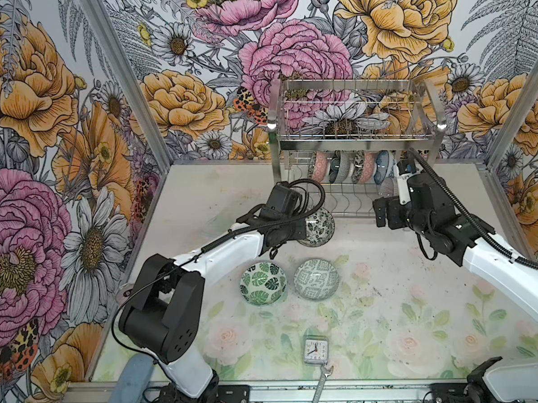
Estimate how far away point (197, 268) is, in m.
0.498
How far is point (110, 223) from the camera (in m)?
0.932
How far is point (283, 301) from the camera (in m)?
0.902
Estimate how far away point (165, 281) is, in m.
0.508
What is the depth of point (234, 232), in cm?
59.5
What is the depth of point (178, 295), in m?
0.464
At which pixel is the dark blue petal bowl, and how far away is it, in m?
(340, 165), 1.060 m
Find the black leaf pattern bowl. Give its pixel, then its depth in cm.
(359, 159), 115.6 cm
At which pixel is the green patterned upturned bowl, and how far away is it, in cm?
(316, 279), 93.1 cm
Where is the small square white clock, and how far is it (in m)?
(316, 346), 0.814 m
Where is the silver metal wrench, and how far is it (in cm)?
(324, 374), 78.9 cm
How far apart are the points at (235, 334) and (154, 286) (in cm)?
43.6
